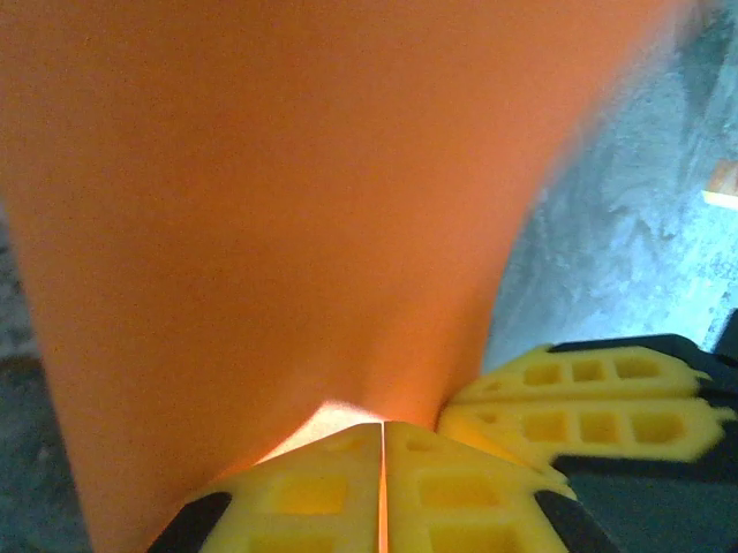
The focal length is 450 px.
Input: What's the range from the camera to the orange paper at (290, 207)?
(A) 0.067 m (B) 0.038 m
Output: (A)
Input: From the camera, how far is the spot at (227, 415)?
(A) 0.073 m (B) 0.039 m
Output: (A)
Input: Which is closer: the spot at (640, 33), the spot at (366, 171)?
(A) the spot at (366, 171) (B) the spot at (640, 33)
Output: (A)
